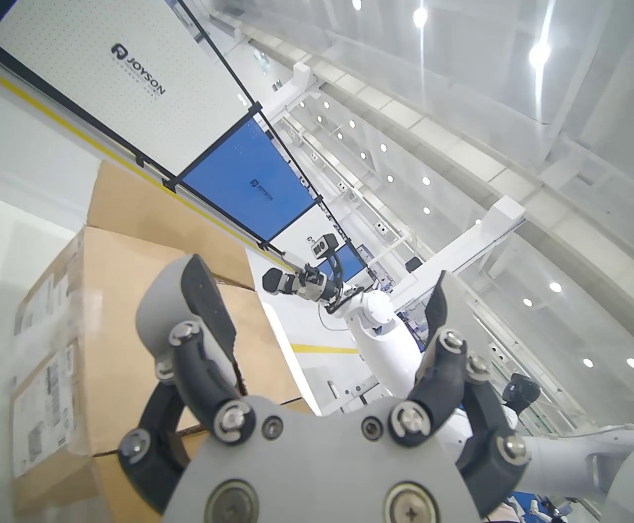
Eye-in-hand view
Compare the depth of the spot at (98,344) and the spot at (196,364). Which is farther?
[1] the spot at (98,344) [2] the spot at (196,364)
[1]
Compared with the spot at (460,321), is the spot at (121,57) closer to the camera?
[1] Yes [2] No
[2]
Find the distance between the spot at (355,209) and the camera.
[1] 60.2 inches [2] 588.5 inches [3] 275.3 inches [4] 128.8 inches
[3]
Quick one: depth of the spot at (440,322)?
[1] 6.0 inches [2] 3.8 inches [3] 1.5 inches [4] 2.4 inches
[2]
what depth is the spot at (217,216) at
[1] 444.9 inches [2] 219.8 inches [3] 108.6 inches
[3]
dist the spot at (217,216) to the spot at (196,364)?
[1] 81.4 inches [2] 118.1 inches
[2]
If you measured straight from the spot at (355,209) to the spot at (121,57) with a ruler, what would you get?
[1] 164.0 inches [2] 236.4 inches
[2]
